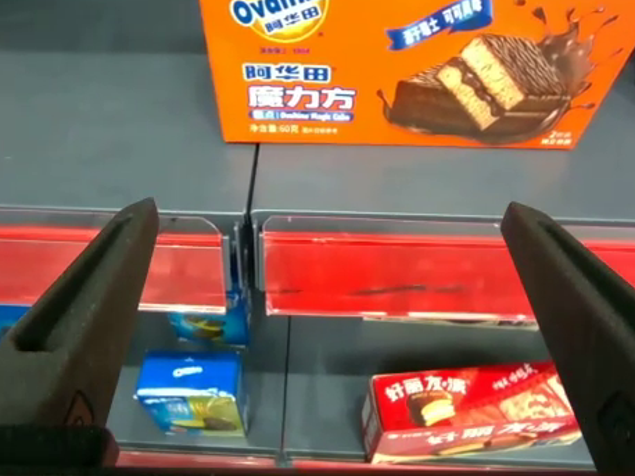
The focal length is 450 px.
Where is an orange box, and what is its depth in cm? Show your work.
Pixel: (412, 61)
Endpoints: (211, 63), (624, 63)
Span in the image = 624 - 211 = 413 px
Real span: about 17.7 cm
Depth = focal length * real span / span in the image = 450 * 17.7 / 413 = 19.3 cm
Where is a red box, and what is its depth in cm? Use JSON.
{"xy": [444, 414], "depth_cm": 43.8}
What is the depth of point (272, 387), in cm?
56.2
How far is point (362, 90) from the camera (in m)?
0.21
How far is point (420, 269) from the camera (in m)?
0.20
